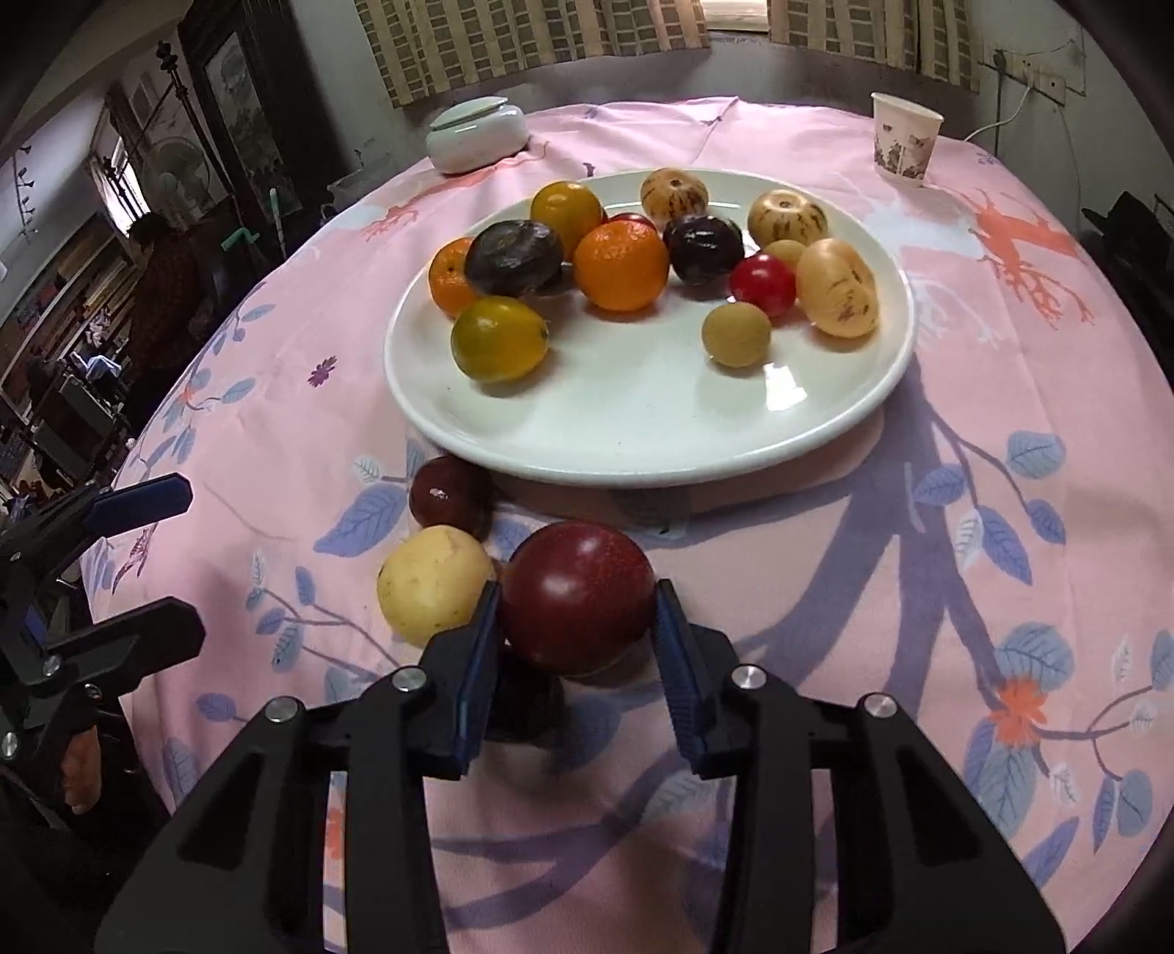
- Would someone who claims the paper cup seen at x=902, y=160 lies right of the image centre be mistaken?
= no
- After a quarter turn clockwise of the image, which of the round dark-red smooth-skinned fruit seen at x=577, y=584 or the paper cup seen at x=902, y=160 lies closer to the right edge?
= the paper cup
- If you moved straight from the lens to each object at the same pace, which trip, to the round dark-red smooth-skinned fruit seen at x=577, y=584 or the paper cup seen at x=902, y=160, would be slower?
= the paper cup
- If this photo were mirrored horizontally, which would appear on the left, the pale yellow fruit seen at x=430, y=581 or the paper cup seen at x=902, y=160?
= the paper cup
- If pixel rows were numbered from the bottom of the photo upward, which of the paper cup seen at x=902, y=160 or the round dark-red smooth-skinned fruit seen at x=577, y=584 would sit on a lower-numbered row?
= the round dark-red smooth-skinned fruit
